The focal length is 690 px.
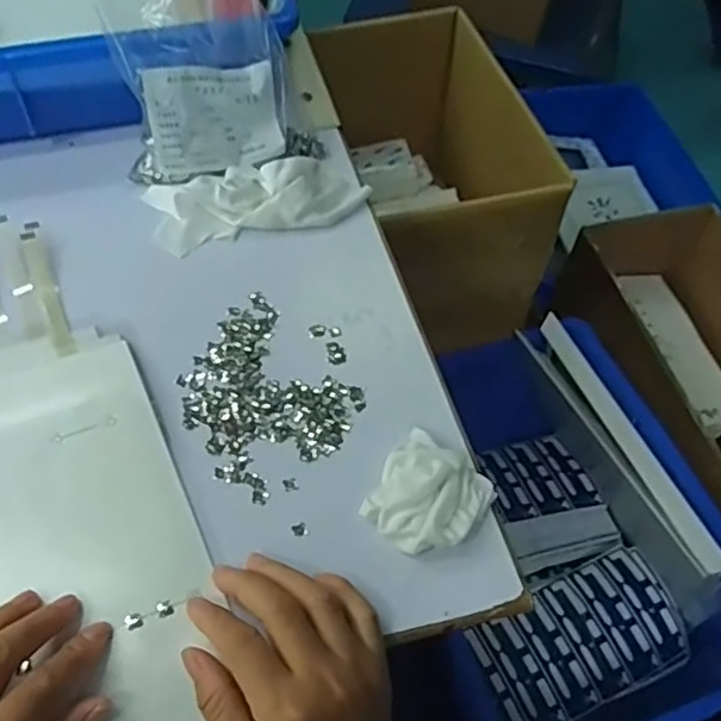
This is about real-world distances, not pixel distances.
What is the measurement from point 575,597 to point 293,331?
518mm

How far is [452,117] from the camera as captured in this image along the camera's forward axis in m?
0.936

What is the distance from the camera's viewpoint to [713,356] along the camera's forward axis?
108.8 cm

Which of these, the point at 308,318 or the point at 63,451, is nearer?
the point at 63,451

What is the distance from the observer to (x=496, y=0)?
1.728 m

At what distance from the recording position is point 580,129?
1648mm

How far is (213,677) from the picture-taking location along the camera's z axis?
31.0cm

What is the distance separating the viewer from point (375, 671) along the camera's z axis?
1.071 feet

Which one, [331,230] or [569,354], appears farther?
[569,354]

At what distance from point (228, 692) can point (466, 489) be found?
0.172 meters

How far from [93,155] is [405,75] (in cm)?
51.0

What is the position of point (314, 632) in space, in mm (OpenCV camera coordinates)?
(-23, 133, 319)

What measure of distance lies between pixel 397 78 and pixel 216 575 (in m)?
0.760

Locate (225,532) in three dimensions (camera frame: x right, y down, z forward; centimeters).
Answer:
(-7.7, 9.8, 37.7)

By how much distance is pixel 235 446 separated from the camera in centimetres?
41.0

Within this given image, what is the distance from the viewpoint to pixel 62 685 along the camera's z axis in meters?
0.295

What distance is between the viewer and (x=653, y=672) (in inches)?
29.49

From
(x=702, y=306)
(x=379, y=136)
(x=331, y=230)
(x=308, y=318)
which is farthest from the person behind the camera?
(x=702, y=306)

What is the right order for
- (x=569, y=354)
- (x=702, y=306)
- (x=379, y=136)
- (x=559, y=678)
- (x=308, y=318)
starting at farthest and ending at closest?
(x=702, y=306)
(x=379, y=136)
(x=569, y=354)
(x=559, y=678)
(x=308, y=318)

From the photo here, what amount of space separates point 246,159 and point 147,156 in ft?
0.242

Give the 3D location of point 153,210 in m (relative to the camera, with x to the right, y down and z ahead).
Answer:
(-0.155, -0.108, 0.521)

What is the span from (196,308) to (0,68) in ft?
0.711

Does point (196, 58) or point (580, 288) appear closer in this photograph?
point (196, 58)
